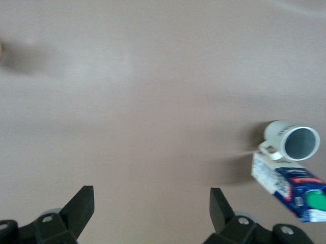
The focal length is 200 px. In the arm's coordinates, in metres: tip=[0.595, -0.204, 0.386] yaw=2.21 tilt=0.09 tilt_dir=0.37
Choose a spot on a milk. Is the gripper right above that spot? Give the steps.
Milk: at (293, 186)
Spot straight below the gripper: (164, 121)
Gap right in the picture: about 0.265 m
Gap up in the picture: about -0.108 m
Picture right, in the arm's axes = (cos(yaw), sin(yaw)) = (cos(2.21), sin(2.21)) = (-0.597, 0.803)
Picture up, in the arm's axes = (-sin(yaw), cos(yaw)) = (-0.803, -0.597)
Move = gap right * picture right + gap up * picture up = 0.265 * (-0.597, 0.803) + (-0.108) * (-0.803, -0.597) = (-0.071, 0.277) m
Target = tip + move = (0.595, -0.204) + (-0.071, 0.277) = (0.524, 0.073) m
Distance to move = sqrt((-0.071)^2 + 0.277^2) = 0.286 m
Lined up (within 0.02 m)? 0.286 >= 0.02, so no
